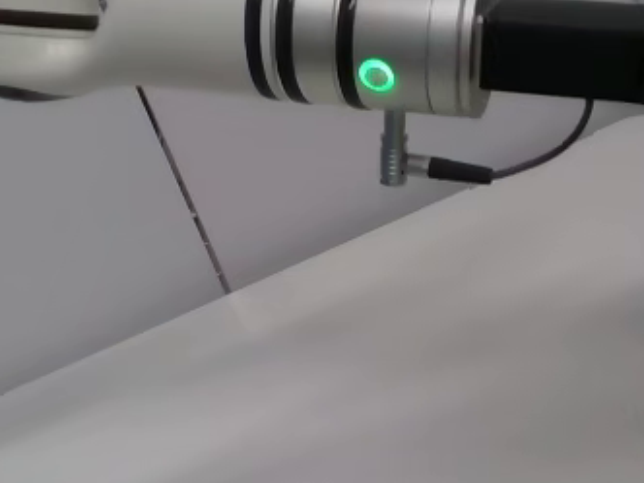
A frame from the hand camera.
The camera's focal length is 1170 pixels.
Kindly provide the distance between the spot at pixel (483, 369) and the spot at pixel (142, 367). In cm, please. Roughly is fine.
The distance is about 26 cm.
Of the spot at pixel (16, 103) and the spot at pixel (416, 33), which sits deeper in the scene?
The spot at pixel (16, 103), I'd say.
Is the spot at pixel (390, 423) nearer the camera than the spot at pixel (452, 142), or is it the reverse?
The spot at pixel (390, 423).
Is the spot at pixel (142, 367) at less than 47 cm from the camera? Return a boolean.
false
Report the point-to-point distance between the spot at pixel (452, 142) and the spot at pixel (16, 103). In cm, please. Roughly is fine.
31 cm or so.
Depth of the spot at pixel (425, 392) from the viewer? In cm, please. Roughly is fine.
Its depth is about 58 cm.
More than 95 cm between the camera and the spot at pixel (483, 369)? Return a boolean.
false
Based on this photo, what's the distance between the spot at pixel (390, 423) and the spot at pixel (416, 33)? In cm, please. Roughly is fine.
Just about 22 cm.
